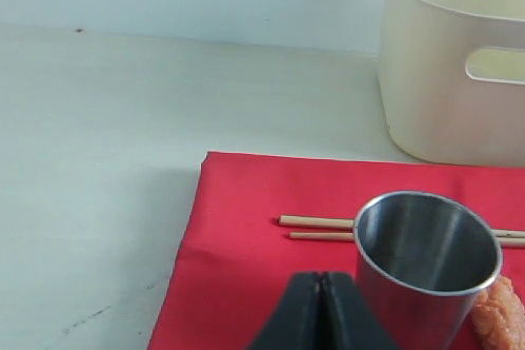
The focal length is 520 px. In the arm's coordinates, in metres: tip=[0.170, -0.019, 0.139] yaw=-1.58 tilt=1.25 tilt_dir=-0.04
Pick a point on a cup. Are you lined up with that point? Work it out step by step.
Cup: pixel (425, 268)
Going straight down, the gripper lands: below the picture
Offset right in the picture ~ 0.077 m
Offset up in the picture ~ 0.138 m
Picture right, in the arm's axes = (cos(yaw), sin(yaw)) = (cos(-1.58), sin(-1.58)) = (-0.009, -1.000)
Picture up, in the arm's axes = (-sin(yaw), cos(yaw)) = (1.000, -0.009)
Move = offset right * picture right + offset up * picture up = 0.077 * (-0.009, -1.000) + 0.138 * (1.000, -0.009) = (0.137, -0.078) m
Target = tip + move = (0.170, -0.019) + (0.137, -0.078) = (0.307, -0.097) m
Length of the move = sqrt(0.137**2 + (-0.078)**2) = 0.158 m
Lined up (within 0.02 m)? 0.158 >= 0.02, so no
